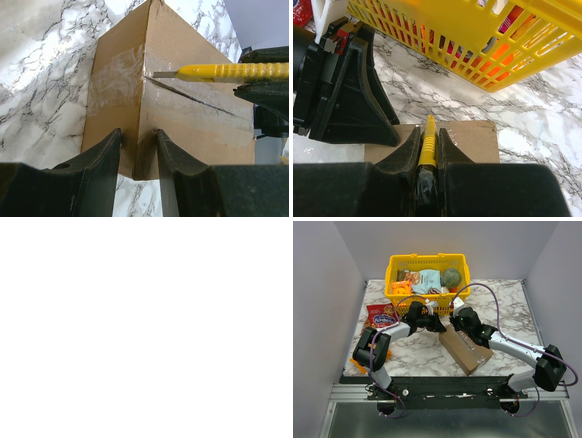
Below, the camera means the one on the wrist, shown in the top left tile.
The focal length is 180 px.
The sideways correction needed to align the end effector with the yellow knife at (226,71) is 53 millimetres to the right.
